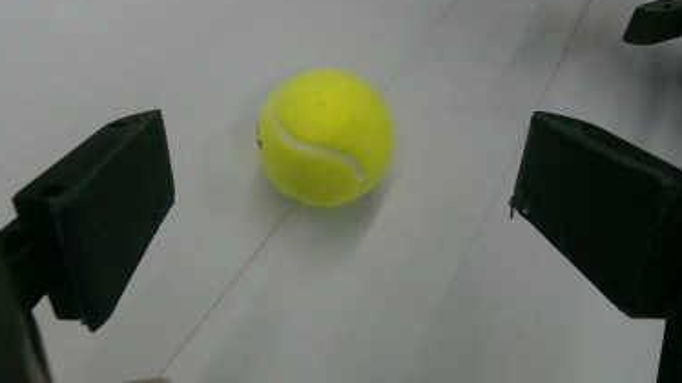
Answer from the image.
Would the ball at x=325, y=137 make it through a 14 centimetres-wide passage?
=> yes
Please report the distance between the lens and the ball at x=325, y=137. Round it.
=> 17 centimetres
